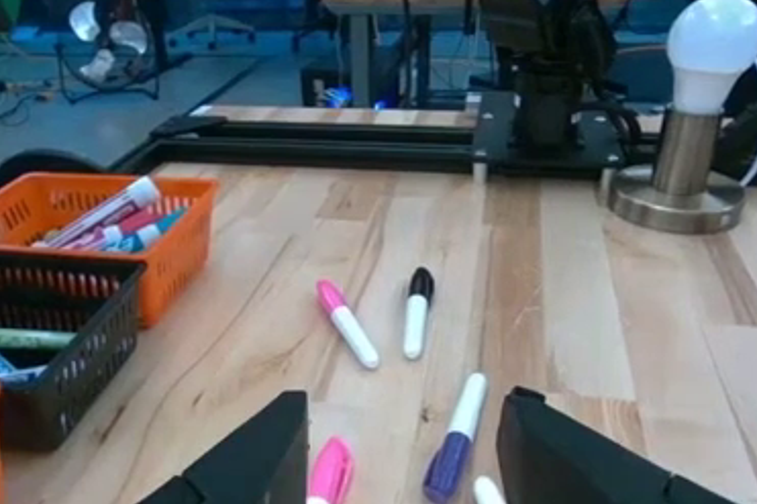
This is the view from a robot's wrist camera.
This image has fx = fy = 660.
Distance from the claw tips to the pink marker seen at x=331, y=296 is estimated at 29.8 cm.
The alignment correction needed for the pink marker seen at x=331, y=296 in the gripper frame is 2.1 cm left and 7.5 cm down.
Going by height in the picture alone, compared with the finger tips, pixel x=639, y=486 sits lower.
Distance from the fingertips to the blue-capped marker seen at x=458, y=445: 19.0 cm.
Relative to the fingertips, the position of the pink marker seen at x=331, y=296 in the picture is higher.
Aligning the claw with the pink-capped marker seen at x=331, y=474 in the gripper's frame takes 1.7 cm left and 10.7 cm down.
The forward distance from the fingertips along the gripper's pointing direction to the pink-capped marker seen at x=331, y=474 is 14.5 cm.
